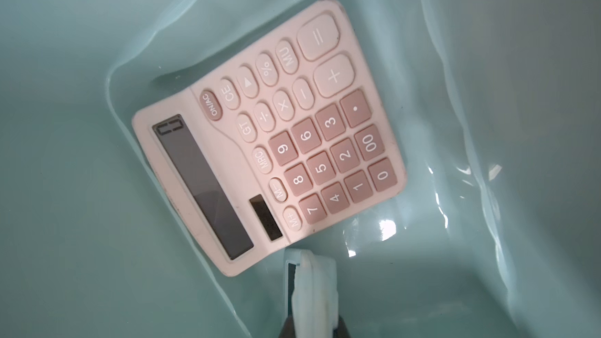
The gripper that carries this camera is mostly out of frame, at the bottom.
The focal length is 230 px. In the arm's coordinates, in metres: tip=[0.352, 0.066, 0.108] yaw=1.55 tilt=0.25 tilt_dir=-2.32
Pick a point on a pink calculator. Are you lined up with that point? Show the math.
Pink calculator: pixel (270, 142)
Spot straight below the gripper: (339, 227)
Gap right in the picture ~ -0.042 m
Gap up in the picture ~ 0.063 m
Picture right, in the arm's axes = (cos(yaw), sin(yaw)) = (cos(1.55), sin(1.55)) = (0.021, 1.000)
Picture up, in the arm's axes = (-sin(yaw), cos(yaw)) = (-1.000, 0.021)
Move = gap right * picture right + gap up * picture up = -0.042 * (0.021, 1.000) + 0.063 * (-1.000, 0.021) = (-0.064, -0.041) m
New position = tip + move = (0.352, 0.066) + (-0.064, -0.041) = (0.288, 0.025) m
Distance to move = sqrt((-0.064)**2 + (-0.041)**2) = 0.076 m
Lined up (within 0.02 m)? 0.076 >= 0.02, so no
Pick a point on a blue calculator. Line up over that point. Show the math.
Blue calculator: pixel (314, 285)
Spot straight below the gripper: (339, 227)
Gap right in the picture ~ 0.000 m
Gap up in the picture ~ 0.026 m (as if seen from straight overhead; perspective puts the point's pixel below the landing spot)
Picture right, in the arm's axes = (cos(yaw), sin(yaw)) = (cos(1.55), sin(1.55)) = (0.021, 1.000)
Picture up, in the arm's axes = (-sin(yaw), cos(yaw)) = (-1.000, 0.021)
Move = gap right * picture right + gap up * picture up = 0.000 * (0.021, 1.000) + 0.026 * (-1.000, 0.021) = (-0.026, 0.001) m
New position = tip + move = (0.352, 0.066) + (-0.026, 0.001) = (0.326, 0.067) m
Distance to move = sqrt((-0.026)**2 + 0.001**2) = 0.026 m
Already lined up (within 0.02 m)? 0.026 >= 0.02, so no
